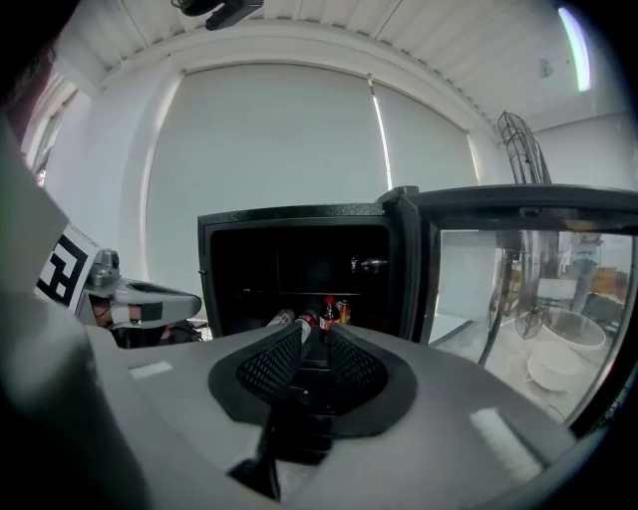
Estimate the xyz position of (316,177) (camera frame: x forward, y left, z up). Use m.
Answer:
(0.890, -0.003, 0.464)

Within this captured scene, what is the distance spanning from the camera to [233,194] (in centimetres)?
80.0

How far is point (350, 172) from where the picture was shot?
0.932m

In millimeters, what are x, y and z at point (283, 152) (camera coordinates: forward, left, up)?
(836, 204, 621)

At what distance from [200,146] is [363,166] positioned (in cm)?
111.3

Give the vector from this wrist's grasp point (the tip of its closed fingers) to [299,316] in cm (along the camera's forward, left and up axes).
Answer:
(43.5, 5.6, -19.4)

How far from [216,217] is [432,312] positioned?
1.249ft

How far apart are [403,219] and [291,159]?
90.3 centimetres

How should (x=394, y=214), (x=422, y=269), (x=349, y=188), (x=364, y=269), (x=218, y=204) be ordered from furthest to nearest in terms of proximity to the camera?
(x=349, y=188), (x=218, y=204), (x=364, y=269), (x=394, y=214), (x=422, y=269)

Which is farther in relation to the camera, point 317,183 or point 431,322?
point 317,183

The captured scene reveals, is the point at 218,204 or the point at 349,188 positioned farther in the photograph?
the point at 349,188

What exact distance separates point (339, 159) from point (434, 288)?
1.003m

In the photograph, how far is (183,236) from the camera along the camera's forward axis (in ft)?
2.471

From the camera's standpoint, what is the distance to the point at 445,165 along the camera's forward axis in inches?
43.36

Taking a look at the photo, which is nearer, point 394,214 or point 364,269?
point 394,214

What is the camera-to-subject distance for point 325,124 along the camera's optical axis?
2.860ft

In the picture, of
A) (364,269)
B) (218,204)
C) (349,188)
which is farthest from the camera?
(349,188)

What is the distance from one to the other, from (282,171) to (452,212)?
3.005 ft

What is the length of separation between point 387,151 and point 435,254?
3.953 ft

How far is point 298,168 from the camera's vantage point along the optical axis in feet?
2.836

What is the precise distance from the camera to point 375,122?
945 mm

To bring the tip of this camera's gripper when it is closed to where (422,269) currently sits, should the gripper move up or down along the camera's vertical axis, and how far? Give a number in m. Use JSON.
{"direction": "up", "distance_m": 0.031}

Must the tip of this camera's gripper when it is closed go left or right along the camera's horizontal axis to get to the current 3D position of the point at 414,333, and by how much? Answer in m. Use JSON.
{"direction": "right", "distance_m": 0.139}

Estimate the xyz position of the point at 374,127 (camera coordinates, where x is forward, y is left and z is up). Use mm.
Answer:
(945, -462, 987)

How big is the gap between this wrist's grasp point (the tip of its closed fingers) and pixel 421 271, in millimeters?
147

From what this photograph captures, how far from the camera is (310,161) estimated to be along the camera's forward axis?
875mm

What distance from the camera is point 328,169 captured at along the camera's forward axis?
0.901 meters
